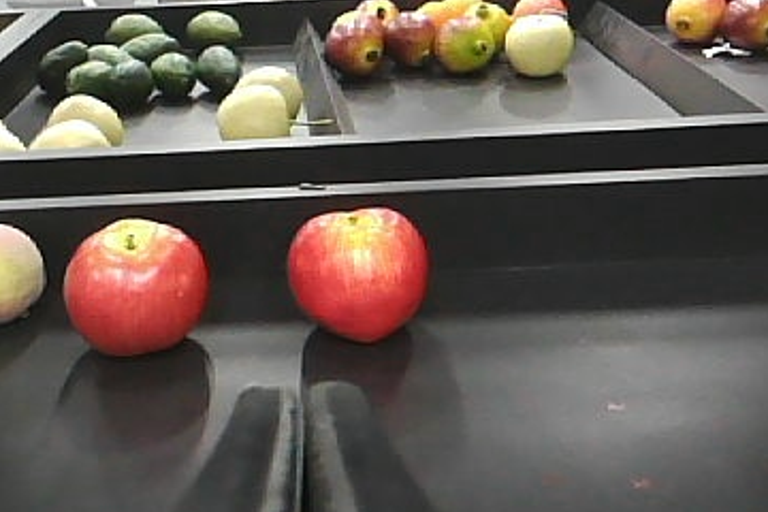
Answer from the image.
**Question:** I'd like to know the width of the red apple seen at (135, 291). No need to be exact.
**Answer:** 10 cm

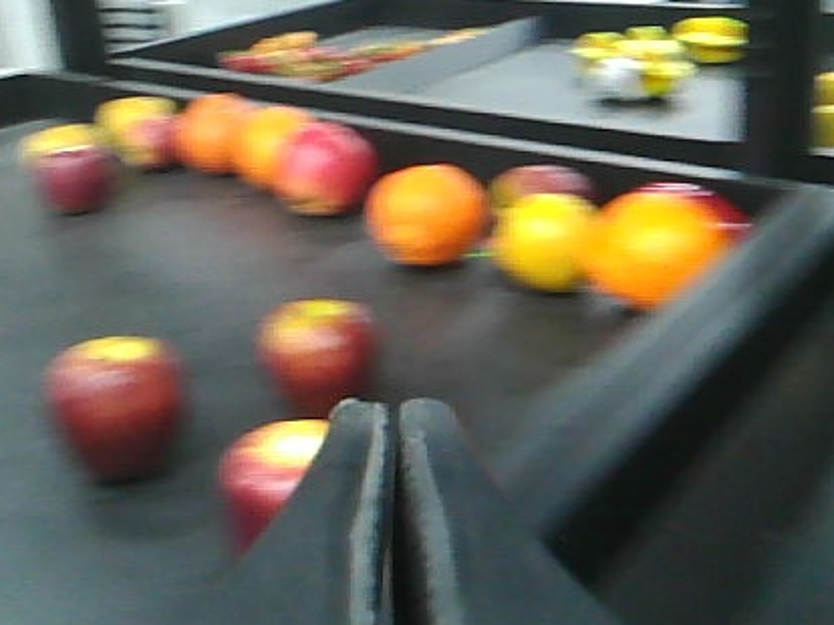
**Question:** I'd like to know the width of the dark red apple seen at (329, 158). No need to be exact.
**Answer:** 10 cm

